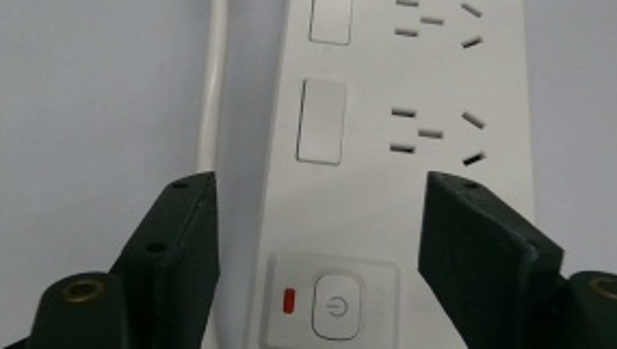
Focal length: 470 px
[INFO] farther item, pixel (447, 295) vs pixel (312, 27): Pixel (312, 27)
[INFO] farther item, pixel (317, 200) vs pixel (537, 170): Pixel (537, 170)
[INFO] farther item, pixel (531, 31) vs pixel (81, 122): Pixel (531, 31)
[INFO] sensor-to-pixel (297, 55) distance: 6.3 in
